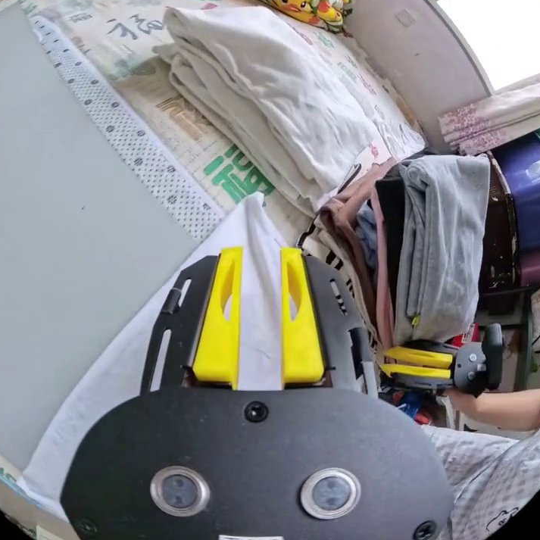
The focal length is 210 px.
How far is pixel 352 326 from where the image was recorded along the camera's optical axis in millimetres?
78

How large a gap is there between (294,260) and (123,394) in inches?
7.09

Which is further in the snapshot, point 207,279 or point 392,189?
point 392,189

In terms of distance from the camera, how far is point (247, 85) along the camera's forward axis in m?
0.180

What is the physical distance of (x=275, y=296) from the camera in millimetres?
225

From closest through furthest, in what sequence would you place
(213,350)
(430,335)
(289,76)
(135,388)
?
(213,350)
(135,388)
(289,76)
(430,335)

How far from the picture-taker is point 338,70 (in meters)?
0.389

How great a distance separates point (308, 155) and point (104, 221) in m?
0.223

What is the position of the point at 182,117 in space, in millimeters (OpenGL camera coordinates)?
(-100, 171, -189)

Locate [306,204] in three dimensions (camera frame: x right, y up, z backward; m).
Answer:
(0.047, 0.084, -0.263)

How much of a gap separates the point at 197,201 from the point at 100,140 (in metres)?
0.121

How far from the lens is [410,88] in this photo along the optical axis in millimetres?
645

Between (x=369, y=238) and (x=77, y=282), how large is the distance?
12.08 inches

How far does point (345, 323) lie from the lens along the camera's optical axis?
3.13 inches

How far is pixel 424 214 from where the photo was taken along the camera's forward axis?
0.176 meters

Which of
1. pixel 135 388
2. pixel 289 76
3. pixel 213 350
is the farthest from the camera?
pixel 289 76

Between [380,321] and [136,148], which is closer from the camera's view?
[136,148]

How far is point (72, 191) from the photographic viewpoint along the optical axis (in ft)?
0.412

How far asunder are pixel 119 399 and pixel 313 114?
35.9cm

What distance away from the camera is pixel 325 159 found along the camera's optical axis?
0.761ft

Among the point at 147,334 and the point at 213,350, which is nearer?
the point at 213,350

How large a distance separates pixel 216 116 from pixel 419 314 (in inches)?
14.17

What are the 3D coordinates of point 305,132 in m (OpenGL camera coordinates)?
(0.044, 0.159, -0.214)
